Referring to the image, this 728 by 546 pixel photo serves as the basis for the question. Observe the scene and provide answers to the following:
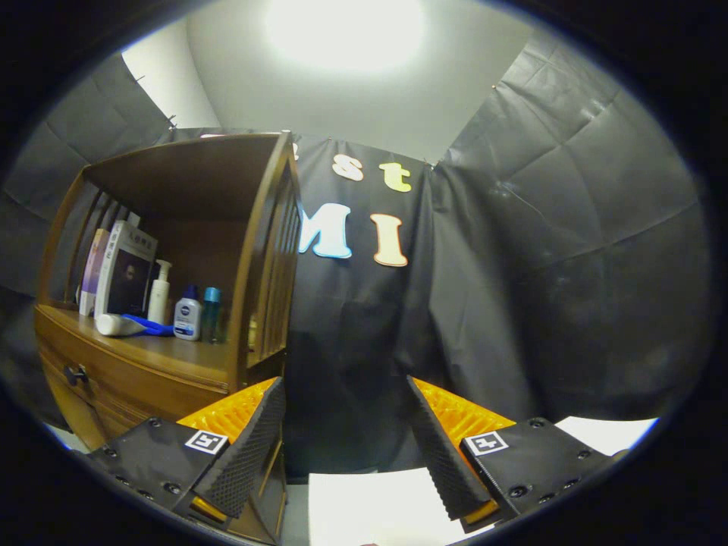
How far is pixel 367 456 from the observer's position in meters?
0.699

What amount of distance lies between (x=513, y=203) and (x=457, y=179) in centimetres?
51.5

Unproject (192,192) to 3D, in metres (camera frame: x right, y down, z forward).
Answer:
(-0.397, -0.225, 0.454)

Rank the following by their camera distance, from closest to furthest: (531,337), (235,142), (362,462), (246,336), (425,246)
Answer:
(246,336), (235,142), (531,337), (362,462), (425,246)

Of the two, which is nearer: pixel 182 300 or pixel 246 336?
pixel 246 336

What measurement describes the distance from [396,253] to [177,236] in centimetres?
90.8

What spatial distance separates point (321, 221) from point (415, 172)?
0.872 m

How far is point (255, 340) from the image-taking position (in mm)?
285

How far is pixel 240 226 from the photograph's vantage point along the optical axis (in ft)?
1.981

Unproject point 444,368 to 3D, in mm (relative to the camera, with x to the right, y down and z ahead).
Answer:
(294, 390, 798)

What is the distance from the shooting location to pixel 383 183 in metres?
1.377

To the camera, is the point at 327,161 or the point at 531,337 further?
the point at 327,161

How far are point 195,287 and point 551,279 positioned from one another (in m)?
0.953

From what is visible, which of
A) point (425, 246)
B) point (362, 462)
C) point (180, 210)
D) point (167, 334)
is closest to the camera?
point (167, 334)

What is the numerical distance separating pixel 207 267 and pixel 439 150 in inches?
91.54

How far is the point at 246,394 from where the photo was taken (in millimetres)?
112

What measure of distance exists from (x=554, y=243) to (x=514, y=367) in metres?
0.444

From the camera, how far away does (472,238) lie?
3.246ft

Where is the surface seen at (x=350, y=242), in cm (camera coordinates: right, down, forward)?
(-5.9, -15.8, 110.7)

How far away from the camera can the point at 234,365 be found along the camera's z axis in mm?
221

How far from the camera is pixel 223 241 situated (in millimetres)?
584

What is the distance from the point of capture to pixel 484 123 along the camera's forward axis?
3.129ft

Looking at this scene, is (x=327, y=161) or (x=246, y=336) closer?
(x=246, y=336)
